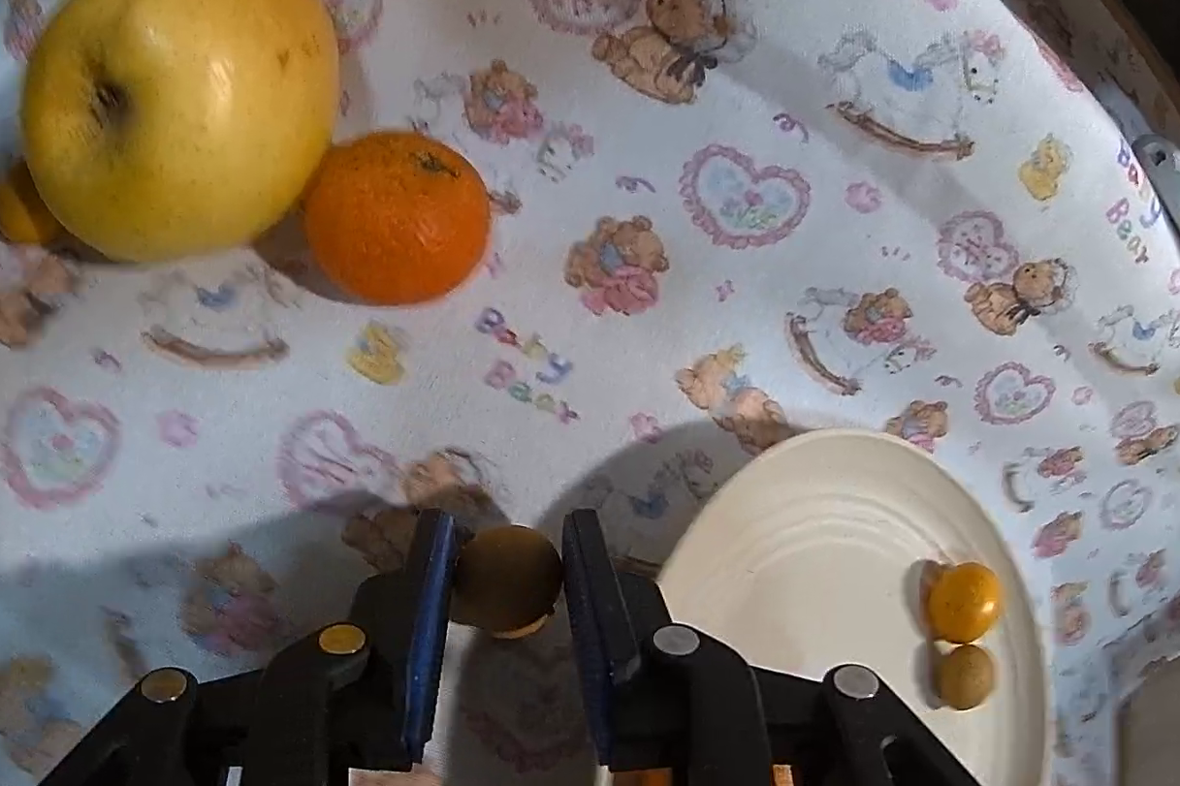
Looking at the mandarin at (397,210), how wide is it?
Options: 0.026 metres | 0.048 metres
0.048 metres
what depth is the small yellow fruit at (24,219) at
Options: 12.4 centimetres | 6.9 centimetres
12.4 centimetres
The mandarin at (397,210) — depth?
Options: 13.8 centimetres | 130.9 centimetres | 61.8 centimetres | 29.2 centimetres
13.8 centimetres
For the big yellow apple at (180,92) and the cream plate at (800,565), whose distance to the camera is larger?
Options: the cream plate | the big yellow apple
the cream plate
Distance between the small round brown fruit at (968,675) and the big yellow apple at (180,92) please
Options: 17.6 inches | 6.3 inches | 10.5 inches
10.5 inches
